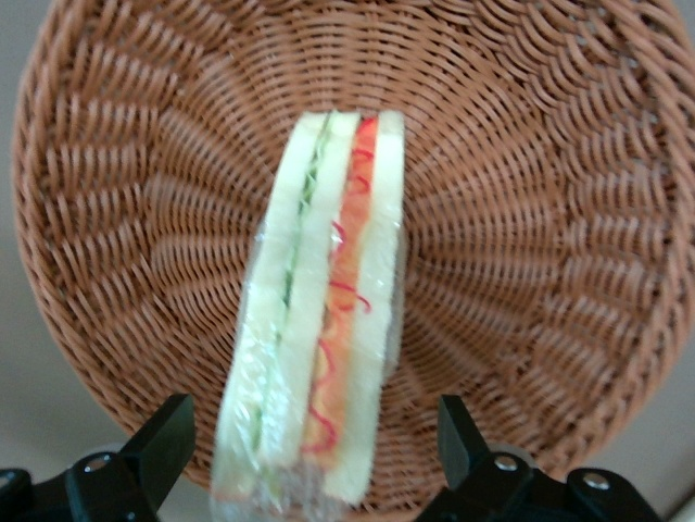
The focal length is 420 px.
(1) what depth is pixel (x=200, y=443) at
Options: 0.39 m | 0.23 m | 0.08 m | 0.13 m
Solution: 0.23 m
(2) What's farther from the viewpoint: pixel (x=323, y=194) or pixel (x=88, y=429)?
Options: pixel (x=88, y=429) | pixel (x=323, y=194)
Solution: pixel (x=88, y=429)
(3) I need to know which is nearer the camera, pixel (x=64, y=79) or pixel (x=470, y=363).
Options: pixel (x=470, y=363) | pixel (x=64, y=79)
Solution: pixel (x=64, y=79)
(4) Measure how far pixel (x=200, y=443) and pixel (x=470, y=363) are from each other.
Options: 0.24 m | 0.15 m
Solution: 0.15 m
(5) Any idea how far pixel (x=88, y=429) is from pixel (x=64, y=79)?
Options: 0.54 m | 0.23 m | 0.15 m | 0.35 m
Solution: 0.23 m
